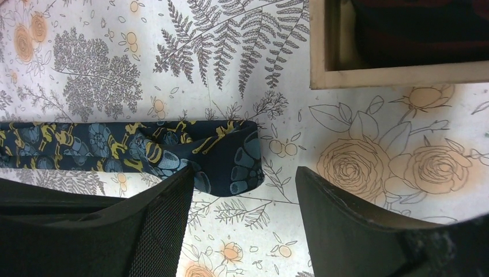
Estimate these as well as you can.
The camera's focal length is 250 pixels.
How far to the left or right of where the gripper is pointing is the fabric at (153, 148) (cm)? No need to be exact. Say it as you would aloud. Six centimetres left
